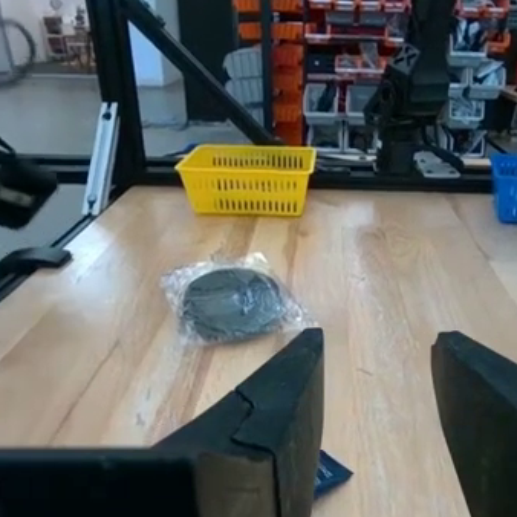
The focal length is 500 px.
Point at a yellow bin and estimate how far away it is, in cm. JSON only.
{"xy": [242, 178], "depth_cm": 55.5}
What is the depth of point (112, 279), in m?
0.436
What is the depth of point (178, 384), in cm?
31.6
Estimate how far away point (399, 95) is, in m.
0.607
